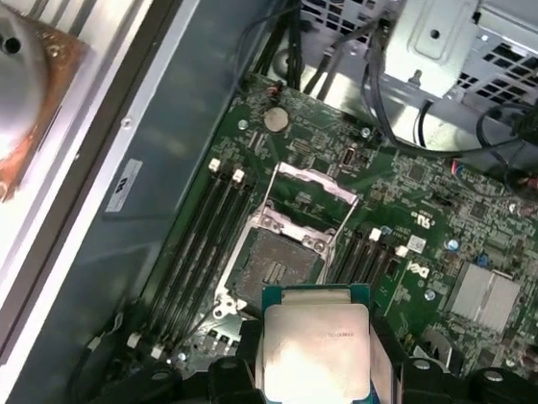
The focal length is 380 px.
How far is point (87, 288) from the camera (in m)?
0.214
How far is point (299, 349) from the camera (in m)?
0.150
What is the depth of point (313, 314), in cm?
15.2
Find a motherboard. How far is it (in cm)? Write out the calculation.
Position in the image: (302, 197)
Edge pixels: (183, 202), (537, 362)
Size in the image = √((537 − 183)² + (362 − 202)²) = 388 px
Physical size ≈ 30.8 cm
Distance = focal length × physical size ÷ size in the image = 380 × 30.8 ÷ 388 = 30.2 cm
